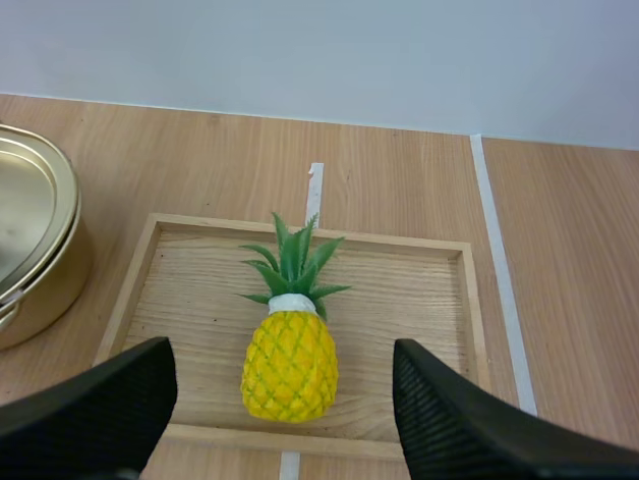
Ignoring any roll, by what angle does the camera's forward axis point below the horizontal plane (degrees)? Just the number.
58
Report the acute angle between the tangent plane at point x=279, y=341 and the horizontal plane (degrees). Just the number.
17
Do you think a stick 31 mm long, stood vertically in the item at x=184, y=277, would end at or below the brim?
No
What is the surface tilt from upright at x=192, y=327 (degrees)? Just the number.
89
